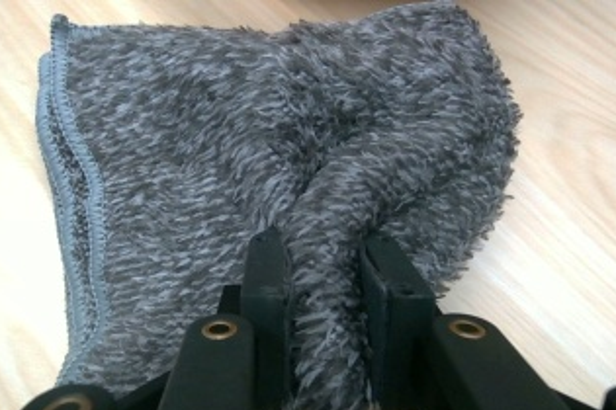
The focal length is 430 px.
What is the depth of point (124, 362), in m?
0.092
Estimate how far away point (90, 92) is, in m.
0.129
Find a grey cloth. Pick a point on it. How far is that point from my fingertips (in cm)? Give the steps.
Where the fingertips would meet: pixel (316, 258), depth ≈ 11.2 cm
Grey cloth: pixel (325, 131), depth ≈ 11.3 cm
Forward = object depth - fingertip depth = 11.3 - 11.2 = 0.1 cm
Right of the fingertips ≈ 0.3 cm
Down from the fingertips ≈ -3.4 cm
Distance = sqrt(forward^2 + right^2 + down^2) = sqrt(0.1^2 + 0.3^2 + (-3.4)^2) = 3.4 cm
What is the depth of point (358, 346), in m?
0.083
